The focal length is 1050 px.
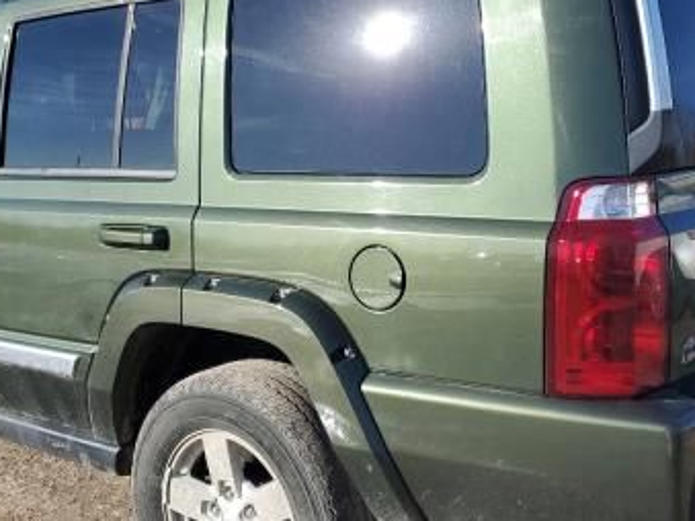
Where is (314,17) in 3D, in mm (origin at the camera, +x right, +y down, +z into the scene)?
(-89, -654, 2820)

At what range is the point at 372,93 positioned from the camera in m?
2.68

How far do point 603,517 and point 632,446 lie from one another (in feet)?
0.70

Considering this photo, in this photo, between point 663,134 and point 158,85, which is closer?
point 663,134

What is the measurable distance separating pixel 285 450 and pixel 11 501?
6.32 ft

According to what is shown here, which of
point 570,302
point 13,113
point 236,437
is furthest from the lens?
point 13,113

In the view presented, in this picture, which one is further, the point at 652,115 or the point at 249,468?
the point at 249,468

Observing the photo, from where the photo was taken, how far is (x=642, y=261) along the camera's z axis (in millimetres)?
2342

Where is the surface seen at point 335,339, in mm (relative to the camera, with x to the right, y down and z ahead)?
(-32, 200, 2657)

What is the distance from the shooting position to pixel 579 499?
7.98ft

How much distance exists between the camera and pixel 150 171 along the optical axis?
3.15m

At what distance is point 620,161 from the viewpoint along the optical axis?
2.36 metres

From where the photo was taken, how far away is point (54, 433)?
3503 millimetres

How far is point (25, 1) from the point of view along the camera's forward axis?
12.1 ft

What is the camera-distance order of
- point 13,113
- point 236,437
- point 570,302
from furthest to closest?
1. point 13,113
2. point 236,437
3. point 570,302

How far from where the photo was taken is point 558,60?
7.87ft

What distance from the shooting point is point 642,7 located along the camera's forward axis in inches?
95.5

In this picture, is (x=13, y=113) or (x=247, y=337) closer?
(x=247, y=337)

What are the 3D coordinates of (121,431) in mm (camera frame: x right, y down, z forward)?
(-714, 542, 3284)

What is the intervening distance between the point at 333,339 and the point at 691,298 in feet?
2.83

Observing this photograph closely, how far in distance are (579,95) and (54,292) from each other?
71.0 inches

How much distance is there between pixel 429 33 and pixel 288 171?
0.54m

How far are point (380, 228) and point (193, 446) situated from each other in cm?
93
